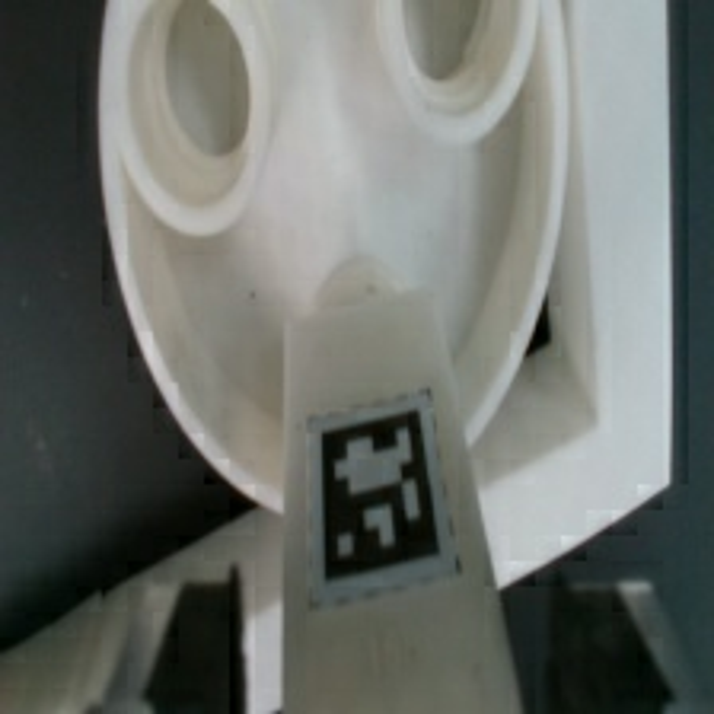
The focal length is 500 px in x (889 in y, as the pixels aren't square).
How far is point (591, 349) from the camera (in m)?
0.130
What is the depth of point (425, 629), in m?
0.081
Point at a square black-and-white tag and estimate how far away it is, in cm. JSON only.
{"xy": [380, 517], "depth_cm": 9.2}
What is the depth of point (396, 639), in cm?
8.1
